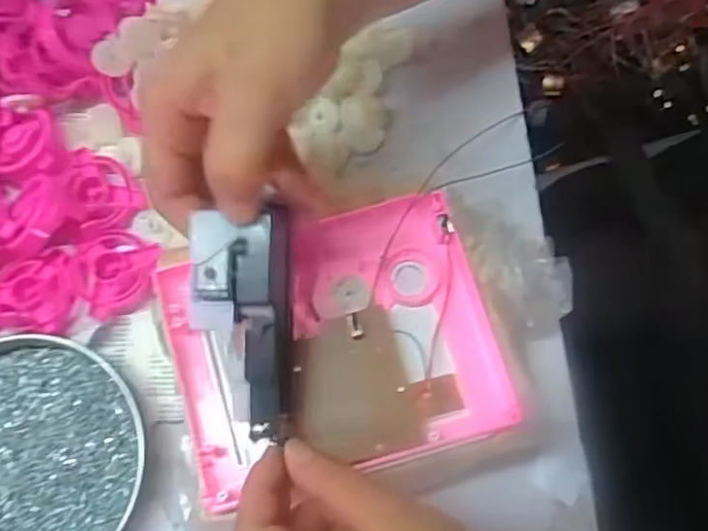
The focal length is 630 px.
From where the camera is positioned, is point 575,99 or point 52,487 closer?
point 52,487

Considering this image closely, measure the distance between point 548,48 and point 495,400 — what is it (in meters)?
0.544

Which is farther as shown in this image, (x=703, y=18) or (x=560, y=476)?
(x=703, y=18)

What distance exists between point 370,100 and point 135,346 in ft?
0.692

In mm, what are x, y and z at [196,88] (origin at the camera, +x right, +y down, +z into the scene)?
(-62, -67, 256)

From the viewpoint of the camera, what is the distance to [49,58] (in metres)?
0.399

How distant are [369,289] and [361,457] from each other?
9.4cm

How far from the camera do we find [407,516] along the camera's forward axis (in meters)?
0.244

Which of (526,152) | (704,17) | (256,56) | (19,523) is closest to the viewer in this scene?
(256,56)

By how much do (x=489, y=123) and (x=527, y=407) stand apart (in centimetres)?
19.2

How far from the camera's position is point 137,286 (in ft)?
1.194

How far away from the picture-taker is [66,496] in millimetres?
320

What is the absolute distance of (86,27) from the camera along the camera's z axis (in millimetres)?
412

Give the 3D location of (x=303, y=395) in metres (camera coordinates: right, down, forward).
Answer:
(-0.026, 0.067, 0.314)

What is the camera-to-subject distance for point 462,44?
43.6 centimetres

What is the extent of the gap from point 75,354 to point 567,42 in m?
0.626

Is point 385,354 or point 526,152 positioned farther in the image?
point 526,152

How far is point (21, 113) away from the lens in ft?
1.306

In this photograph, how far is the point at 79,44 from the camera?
409 millimetres

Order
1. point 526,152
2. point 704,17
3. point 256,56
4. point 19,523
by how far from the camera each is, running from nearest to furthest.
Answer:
point 256,56 < point 19,523 < point 526,152 < point 704,17

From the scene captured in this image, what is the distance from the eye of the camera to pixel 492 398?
12.43 inches

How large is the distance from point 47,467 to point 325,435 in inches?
6.12

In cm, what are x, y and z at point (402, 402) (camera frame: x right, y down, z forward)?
(2.5, 7.1, 31.6)
